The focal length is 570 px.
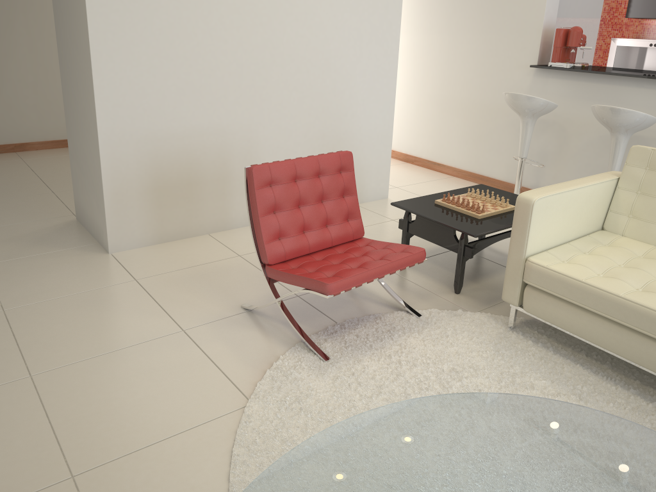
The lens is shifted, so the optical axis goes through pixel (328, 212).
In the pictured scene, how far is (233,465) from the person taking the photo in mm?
1998

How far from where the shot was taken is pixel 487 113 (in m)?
5.56

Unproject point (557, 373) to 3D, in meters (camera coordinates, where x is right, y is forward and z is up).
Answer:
(1.06, 2.61, -0.74)

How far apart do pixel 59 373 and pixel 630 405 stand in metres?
2.46

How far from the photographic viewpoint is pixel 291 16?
13.3 ft

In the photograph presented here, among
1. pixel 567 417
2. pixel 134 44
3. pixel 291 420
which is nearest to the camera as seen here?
pixel 567 417

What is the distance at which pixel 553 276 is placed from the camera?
2667mm

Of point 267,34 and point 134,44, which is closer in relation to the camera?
point 134,44

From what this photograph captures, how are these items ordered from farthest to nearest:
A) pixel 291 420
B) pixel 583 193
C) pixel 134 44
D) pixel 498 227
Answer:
pixel 134 44, pixel 498 227, pixel 583 193, pixel 291 420

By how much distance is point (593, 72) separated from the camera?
4.54 m

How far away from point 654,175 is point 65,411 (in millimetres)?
3050

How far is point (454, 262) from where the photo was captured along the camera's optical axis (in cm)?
381

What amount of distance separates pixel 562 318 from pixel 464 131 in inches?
135

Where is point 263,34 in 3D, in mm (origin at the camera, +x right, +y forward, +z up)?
(-451, 3973, 1244)

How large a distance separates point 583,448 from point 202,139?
3.05 meters

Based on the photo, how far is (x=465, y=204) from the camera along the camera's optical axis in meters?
3.59

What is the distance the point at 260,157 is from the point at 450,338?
2057mm

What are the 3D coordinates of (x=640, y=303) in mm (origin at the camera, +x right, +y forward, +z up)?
(1306, 2366, -382)

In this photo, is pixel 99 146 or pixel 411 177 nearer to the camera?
pixel 99 146

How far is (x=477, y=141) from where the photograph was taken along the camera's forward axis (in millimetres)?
5706

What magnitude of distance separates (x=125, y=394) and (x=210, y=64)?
2.27 metres

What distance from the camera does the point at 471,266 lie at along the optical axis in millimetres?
3771

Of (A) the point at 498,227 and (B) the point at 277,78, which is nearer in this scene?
(A) the point at 498,227
